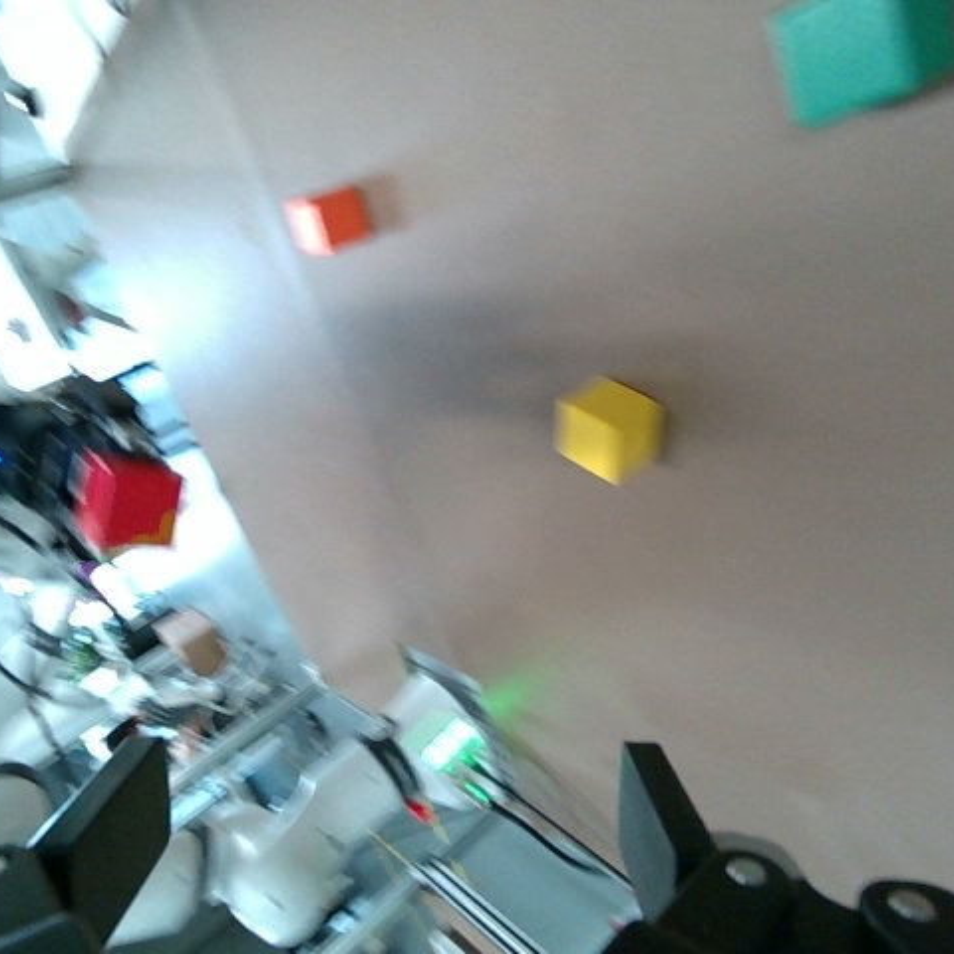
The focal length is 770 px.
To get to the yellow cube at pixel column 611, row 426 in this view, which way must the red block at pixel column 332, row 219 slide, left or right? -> Right
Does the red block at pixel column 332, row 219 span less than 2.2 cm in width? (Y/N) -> N
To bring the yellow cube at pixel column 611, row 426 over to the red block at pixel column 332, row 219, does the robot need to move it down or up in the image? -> Up
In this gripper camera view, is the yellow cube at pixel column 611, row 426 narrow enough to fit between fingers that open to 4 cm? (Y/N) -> N
